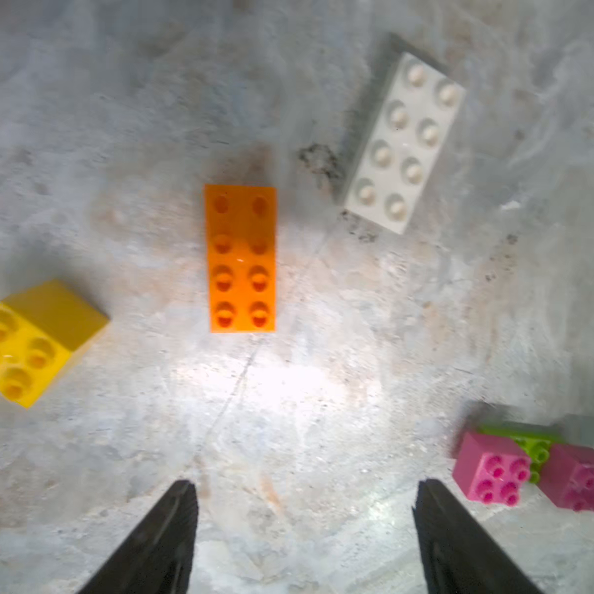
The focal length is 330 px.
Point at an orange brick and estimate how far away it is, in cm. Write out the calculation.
Pixel: (240, 209)
Edges: (207, 258), (274, 258)
Apparent size = 274 - 207 = 67 px
Actual size: about 3.0 cm
Distance = focal length * actual size / apparent size = 330 * 3.0 / 67 = 14.8 cm
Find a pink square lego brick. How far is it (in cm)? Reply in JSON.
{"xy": [491, 469], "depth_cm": 19.5}
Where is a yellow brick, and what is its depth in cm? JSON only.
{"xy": [39, 328], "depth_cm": 13.2}
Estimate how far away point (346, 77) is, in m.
0.158
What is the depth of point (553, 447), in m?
0.224
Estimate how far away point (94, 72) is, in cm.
14.2
